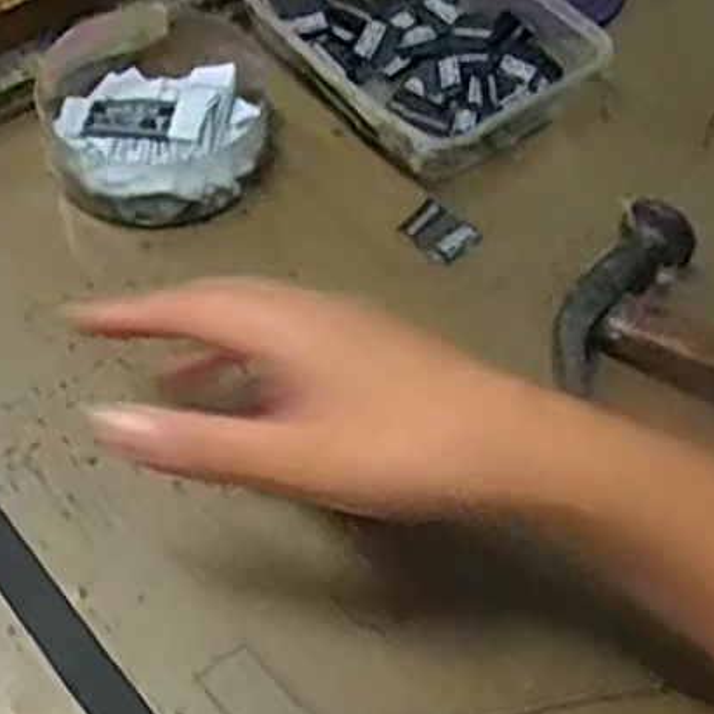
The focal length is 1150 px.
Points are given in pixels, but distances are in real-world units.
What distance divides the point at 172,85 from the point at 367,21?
11.1cm

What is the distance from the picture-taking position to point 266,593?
1.300 ft

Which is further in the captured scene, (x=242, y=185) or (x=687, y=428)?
(x=242, y=185)

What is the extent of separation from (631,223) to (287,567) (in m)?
0.20

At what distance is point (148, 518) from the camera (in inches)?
16.13

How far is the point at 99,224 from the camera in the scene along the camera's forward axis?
1.593 feet

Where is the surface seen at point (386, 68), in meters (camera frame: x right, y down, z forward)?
(0.014, -0.140, 0.556)

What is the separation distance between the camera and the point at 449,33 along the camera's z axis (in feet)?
1.85

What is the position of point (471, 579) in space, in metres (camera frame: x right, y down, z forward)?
(0.039, 0.076, 0.400)

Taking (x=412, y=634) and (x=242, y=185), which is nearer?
(x=412, y=634)

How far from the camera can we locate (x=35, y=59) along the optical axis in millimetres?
518

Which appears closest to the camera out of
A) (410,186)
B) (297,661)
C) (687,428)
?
(297,661)

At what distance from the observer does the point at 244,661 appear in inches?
14.99

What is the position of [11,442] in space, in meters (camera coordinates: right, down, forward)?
(-0.127, 0.031, 0.425)

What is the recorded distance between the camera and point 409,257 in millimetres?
493

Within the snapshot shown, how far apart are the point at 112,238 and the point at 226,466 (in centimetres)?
19.1

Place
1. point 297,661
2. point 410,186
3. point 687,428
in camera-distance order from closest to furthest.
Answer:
point 297,661, point 687,428, point 410,186

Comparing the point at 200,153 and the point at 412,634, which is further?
the point at 200,153

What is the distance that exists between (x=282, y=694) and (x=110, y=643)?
0.06 metres

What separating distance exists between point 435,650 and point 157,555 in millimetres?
100

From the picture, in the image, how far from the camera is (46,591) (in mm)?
390

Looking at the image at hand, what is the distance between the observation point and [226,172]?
48.9 centimetres

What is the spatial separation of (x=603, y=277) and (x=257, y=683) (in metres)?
0.20
